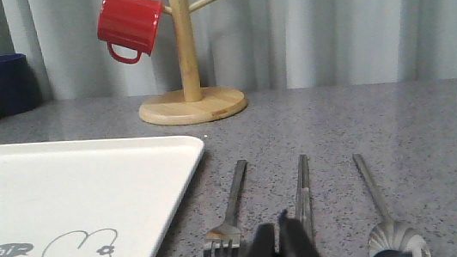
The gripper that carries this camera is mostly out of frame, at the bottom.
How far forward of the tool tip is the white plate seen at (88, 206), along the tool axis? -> 213 millimetres
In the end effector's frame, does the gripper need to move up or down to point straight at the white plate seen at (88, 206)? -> down
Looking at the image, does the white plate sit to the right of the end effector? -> no
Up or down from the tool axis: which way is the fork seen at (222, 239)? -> down
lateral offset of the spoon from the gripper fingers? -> right: 74 millimetres
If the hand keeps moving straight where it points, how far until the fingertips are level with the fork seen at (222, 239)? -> 134 millimetres
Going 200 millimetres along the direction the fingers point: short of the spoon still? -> no
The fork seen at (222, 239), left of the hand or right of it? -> left
